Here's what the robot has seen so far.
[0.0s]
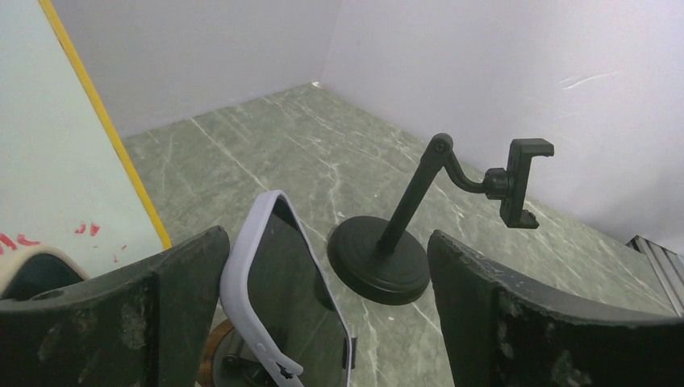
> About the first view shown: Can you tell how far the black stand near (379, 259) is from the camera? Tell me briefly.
I'd estimate 13.8 inches.
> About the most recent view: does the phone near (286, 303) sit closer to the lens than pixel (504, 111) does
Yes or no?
Yes
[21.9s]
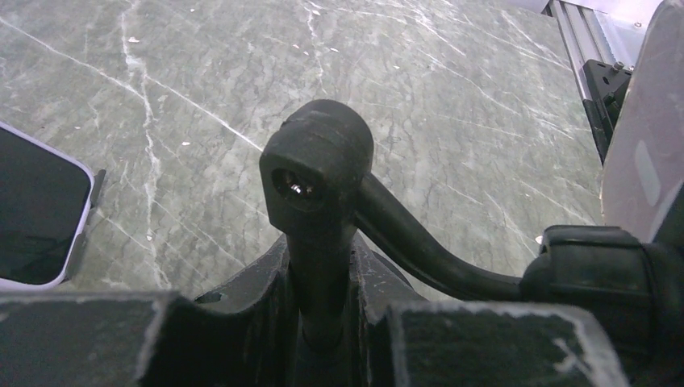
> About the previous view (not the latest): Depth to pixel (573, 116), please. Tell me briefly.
It's 23.9 inches away.
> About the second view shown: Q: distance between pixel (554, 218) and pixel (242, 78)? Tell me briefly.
It's about 11.3 inches.
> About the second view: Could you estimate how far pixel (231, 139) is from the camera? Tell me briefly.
10.4 inches or so.
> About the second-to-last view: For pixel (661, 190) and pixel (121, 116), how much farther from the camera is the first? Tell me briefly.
It's 8.1 inches deeper.
